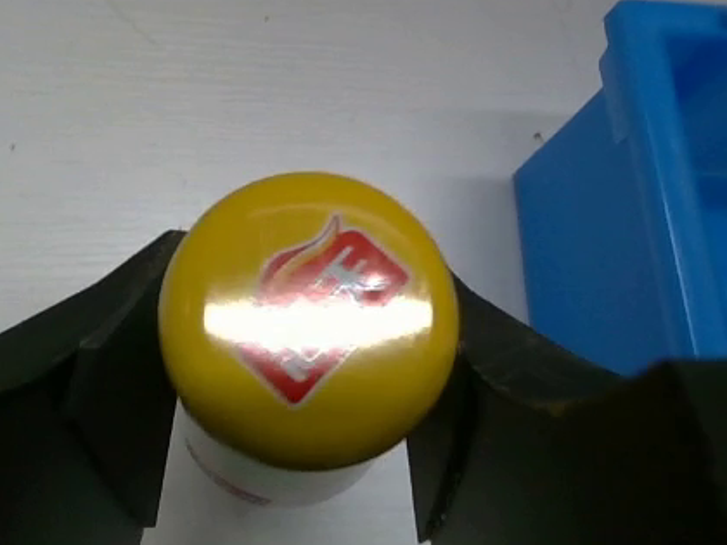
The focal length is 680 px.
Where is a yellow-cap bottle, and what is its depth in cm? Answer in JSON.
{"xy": [312, 322], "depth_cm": 8.8}
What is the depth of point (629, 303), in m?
0.199
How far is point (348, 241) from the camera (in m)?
0.094
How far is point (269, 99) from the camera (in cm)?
29.2
